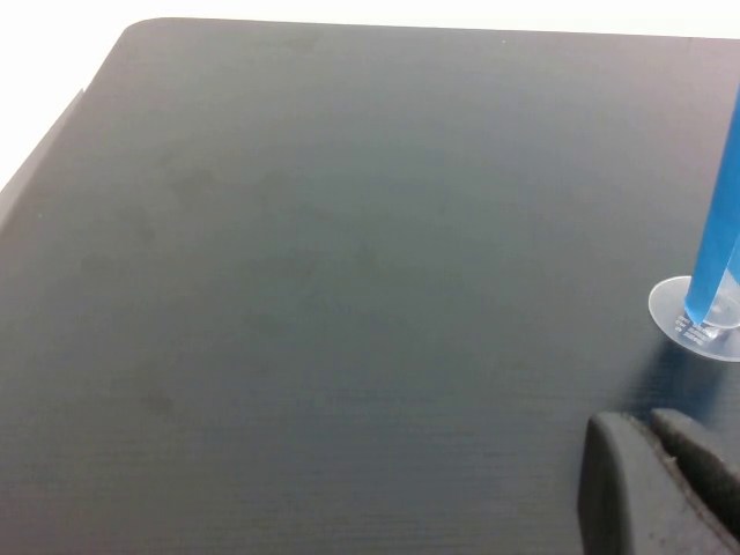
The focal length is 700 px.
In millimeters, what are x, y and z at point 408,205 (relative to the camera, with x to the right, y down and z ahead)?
(19, -41, 366)

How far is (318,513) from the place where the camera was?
22.2 centimetres

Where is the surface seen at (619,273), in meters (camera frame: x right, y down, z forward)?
(0.116, -0.005, 0.331)

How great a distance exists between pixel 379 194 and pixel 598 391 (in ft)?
0.518

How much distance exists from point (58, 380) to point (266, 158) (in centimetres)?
18.0

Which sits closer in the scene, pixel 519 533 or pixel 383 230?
pixel 519 533

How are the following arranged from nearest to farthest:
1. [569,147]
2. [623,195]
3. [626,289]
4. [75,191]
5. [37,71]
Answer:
[626,289], [75,191], [623,195], [569,147], [37,71]

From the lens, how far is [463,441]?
0.248 meters

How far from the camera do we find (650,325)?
0.304 meters

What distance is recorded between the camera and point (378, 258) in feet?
1.076

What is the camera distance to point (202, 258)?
31.9 centimetres

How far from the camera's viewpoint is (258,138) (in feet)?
1.353

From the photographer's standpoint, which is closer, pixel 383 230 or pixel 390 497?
pixel 390 497

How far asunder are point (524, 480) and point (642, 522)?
16.1 cm

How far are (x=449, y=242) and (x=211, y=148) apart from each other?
0.152m

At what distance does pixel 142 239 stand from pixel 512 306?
0.172m

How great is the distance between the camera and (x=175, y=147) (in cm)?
39.7

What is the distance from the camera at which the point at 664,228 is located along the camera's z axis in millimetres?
365

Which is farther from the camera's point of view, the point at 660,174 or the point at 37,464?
the point at 660,174

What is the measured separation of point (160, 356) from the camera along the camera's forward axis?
27.1 centimetres

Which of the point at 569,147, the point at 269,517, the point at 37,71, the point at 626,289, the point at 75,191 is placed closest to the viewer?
the point at 269,517

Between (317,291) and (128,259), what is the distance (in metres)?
0.086

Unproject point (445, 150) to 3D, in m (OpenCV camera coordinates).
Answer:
(0.043, -0.079, 0.415)
